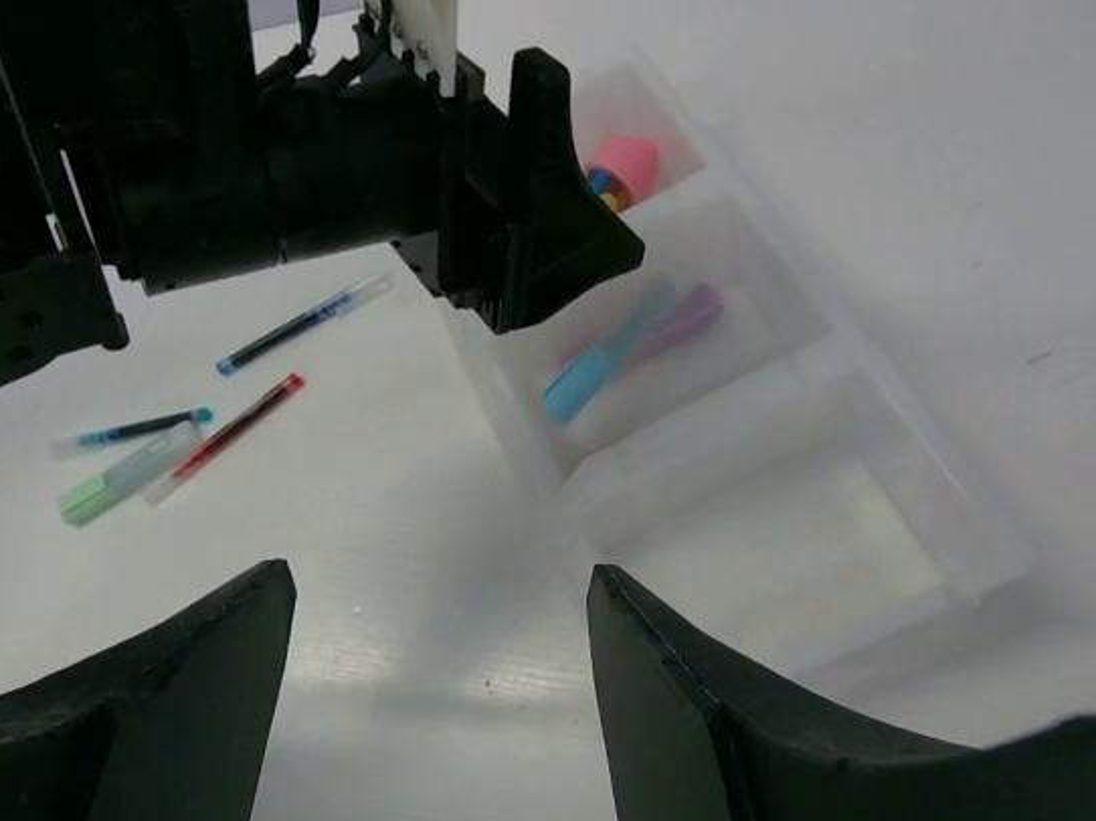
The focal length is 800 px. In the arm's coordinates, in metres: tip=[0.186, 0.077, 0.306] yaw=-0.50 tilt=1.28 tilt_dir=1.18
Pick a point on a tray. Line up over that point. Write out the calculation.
Tray: at (894, 508)
Where the gripper would land: (653, 726)
Offset right in the picture ≈ 0.130 m
Offset up in the picture ≈ 0.104 m
Picture right, in the arm's axes = (cos(yaw), sin(yaw)) = (cos(-0.50), sin(-0.50)) = (0.878, -0.479)
Picture up, in the arm's axes = (-sin(yaw), cos(yaw)) = (0.479, 0.878)
Move = offset right × picture right + offset up × picture up = 0.130 × (0.878, -0.479) + 0.104 × (0.479, 0.878) = (0.164, 0.029) m
New position = tip + move = (0.186, 0.077) + (0.164, 0.029) = (0.350, 0.106) m
Distance to move = √(0.164² + 0.029²) = 0.167 m
Lined up already (within 0.02 m)? 0.167 ≥ 0.02, so no
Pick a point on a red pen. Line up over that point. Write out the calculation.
Red pen: at (235, 425)
Where the gripper would land: (653, 726)
Offset right in the picture ≈ -0.273 m
Offset up in the picture ≈ 0.209 m
Picture right, in the arm's axes = (cos(yaw), sin(yaw)) = (cos(-0.50), sin(-0.50)) = (0.878, -0.479)
Picture up, in the arm's axes = (-sin(yaw), cos(yaw)) = (0.479, 0.878)
Move = offset right × picture right + offset up × picture up = -0.273 × (0.878, -0.479) + 0.209 × (0.479, 0.878) = (-0.140, 0.314) m
New position = tip + move = (0.186, 0.077) + (-0.140, 0.314) = (0.046, 0.391) m
Distance to move = √((-0.140)² + 0.314²) = 0.344 m
Lined up already (within 0.02 m)? 0.344 ≥ 0.02, so no
